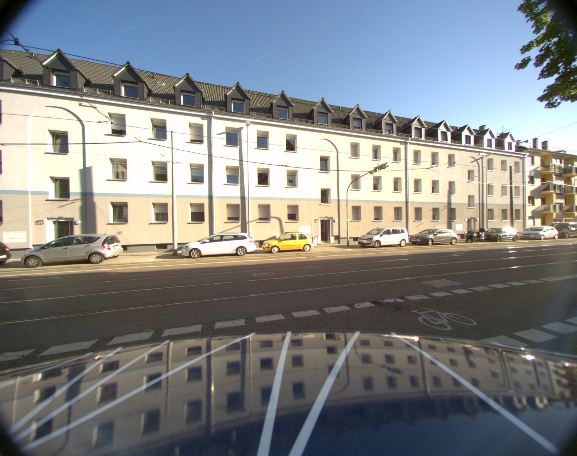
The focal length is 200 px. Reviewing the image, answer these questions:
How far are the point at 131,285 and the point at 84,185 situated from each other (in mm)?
12189

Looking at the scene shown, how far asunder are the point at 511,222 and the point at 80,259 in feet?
125

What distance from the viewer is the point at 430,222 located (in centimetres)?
2227

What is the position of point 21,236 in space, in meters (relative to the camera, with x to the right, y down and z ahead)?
(-16.84, 0.37, 12.70)

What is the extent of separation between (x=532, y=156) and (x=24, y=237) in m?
53.3

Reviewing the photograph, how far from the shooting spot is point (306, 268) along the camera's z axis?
339 inches

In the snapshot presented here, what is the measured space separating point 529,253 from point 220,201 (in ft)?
63.1

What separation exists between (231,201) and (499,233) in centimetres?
2622

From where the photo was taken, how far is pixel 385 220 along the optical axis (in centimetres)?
2054

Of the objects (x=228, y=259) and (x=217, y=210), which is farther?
(x=217, y=210)

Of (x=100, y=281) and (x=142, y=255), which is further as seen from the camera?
(x=142, y=255)

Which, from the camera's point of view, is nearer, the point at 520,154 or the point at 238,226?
the point at 238,226

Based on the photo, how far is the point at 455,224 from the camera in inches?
921

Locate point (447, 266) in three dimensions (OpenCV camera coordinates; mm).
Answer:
(6376, 1443, 8158)

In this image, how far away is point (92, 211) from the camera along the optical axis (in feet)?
44.9

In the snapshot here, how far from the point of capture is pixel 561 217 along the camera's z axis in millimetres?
29810

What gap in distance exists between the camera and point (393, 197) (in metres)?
20.9

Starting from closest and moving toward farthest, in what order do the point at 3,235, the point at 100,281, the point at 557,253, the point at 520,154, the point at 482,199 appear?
the point at 100,281 < the point at 557,253 < the point at 3,235 < the point at 482,199 < the point at 520,154

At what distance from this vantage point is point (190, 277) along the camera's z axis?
24.9ft

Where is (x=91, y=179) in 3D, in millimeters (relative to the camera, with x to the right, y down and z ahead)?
(-13359, -3403, 13668)

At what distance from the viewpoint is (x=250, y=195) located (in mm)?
16632

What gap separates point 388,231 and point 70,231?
23971 mm

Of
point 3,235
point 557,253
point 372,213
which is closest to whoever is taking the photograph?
point 557,253
